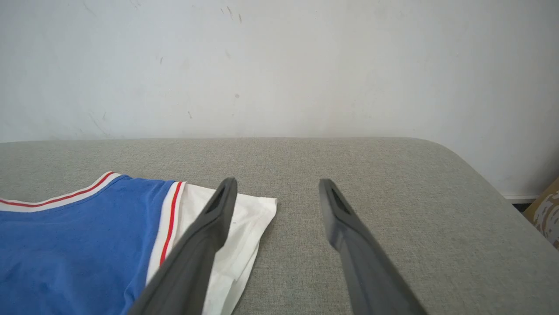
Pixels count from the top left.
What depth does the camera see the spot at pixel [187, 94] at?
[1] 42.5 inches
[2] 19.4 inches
[2] 19.4 inches
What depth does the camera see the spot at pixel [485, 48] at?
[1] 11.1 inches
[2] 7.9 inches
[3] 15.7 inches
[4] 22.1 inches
[3] 15.7 inches
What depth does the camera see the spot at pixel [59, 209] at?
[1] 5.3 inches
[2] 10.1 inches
[2] 10.1 inches
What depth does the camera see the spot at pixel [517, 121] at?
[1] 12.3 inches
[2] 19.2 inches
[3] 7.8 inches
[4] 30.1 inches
[2] 19.2 inches
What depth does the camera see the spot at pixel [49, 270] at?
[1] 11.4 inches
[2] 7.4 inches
[2] 7.4 inches
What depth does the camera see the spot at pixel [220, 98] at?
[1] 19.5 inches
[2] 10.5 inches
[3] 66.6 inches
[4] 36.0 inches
[1] 19.5 inches
